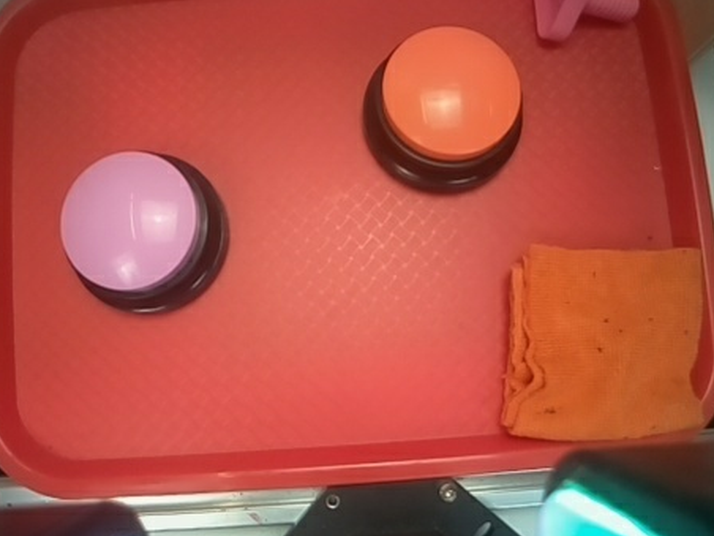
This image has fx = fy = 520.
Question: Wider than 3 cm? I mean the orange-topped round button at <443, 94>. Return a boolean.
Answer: true

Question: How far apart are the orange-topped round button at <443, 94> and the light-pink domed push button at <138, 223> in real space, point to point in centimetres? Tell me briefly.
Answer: Roughly 16.1 cm in a straight line.

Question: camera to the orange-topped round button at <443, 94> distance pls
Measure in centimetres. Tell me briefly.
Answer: About 24.6 cm.

